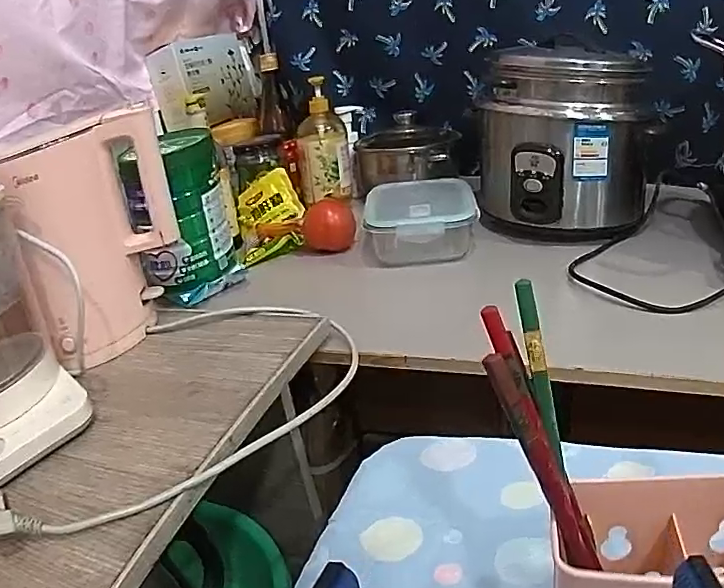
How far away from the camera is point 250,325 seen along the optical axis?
64.9 centimetres

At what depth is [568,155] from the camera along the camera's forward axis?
753 millimetres

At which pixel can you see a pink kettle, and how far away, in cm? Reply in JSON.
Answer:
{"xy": [82, 238], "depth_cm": 59.0}

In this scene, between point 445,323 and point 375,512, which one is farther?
point 445,323

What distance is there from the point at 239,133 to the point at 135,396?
60.1 cm

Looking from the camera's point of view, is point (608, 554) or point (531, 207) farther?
point (531, 207)

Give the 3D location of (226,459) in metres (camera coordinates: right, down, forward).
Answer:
(-0.104, 0.117, 0.438)

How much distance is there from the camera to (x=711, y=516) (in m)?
0.255

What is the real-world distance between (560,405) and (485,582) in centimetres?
25.2

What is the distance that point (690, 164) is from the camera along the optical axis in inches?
38.79

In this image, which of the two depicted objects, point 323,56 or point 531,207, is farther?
point 323,56

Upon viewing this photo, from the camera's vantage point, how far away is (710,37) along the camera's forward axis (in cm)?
84.1

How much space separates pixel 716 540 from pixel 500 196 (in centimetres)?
62.3

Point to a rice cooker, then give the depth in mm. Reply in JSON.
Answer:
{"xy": [562, 148], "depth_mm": 752}

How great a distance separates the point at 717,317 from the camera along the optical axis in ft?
1.950

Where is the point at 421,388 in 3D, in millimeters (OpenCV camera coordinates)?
(70, 111, 718)

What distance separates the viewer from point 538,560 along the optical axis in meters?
0.390

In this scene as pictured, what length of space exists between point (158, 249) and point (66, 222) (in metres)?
0.193

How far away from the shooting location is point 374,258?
2.775 feet

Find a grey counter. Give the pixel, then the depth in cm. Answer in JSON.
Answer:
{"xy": [712, 348], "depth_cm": 53.9}
